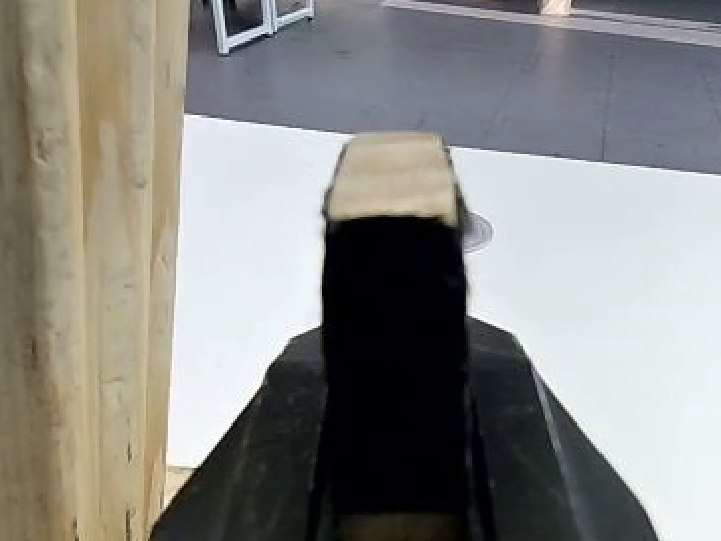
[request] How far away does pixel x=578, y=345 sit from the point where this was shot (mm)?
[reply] 271 mm
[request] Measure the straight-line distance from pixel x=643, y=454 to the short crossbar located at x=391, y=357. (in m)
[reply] 0.197 m
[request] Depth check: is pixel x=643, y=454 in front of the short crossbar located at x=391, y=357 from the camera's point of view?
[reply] no
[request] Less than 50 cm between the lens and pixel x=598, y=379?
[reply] yes
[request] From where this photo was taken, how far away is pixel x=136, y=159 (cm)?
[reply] 8.7 cm
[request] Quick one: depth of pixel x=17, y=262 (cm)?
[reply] 8.3 cm
